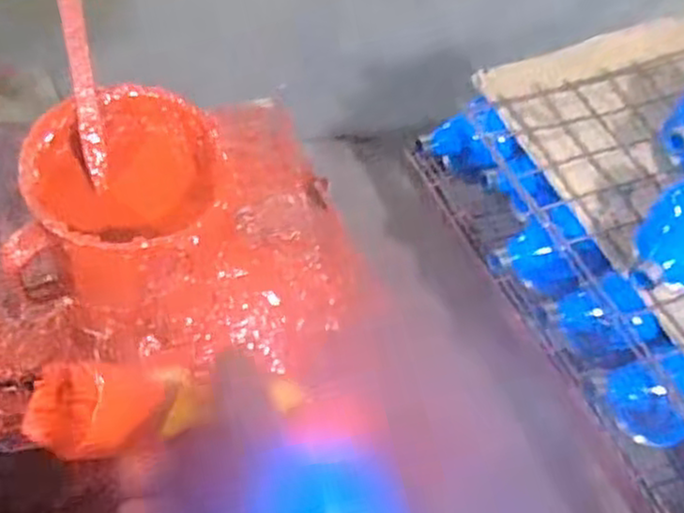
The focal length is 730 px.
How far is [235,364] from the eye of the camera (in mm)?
491

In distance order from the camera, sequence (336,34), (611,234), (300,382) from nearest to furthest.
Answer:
(300,382) → (611,234) → (336,34)

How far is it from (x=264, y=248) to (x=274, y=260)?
1.1cm

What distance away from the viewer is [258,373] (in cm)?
49.5

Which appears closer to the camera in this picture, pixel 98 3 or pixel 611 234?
pixel 611 234

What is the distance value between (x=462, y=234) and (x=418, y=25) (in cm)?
40.7

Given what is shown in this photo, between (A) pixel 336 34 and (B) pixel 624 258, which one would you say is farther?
(A) pixel 336 34

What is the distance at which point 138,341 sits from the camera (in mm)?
480

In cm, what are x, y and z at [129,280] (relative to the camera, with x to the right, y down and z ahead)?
(-13.8, 1.6, 46.1)

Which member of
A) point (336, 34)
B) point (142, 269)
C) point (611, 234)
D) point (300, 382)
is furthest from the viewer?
point (336, 34)

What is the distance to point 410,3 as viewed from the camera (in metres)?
1.107

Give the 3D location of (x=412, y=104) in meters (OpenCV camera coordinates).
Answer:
(0.095, -0.222, 1.130)

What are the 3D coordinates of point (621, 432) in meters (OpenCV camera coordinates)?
(0.248, 0.163, 0.720)

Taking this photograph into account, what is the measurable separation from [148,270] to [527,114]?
0.495 meters

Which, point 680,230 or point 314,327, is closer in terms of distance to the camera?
point 314,327

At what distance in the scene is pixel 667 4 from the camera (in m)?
1.286

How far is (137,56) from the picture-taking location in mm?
1175

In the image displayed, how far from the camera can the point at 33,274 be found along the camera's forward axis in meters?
0.495

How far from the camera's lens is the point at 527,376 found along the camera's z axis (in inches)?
33.32

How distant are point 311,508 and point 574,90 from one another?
557 mm

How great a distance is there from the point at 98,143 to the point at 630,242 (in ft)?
1.636

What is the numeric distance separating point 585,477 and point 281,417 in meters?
0.442

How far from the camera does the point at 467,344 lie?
2.864 ft
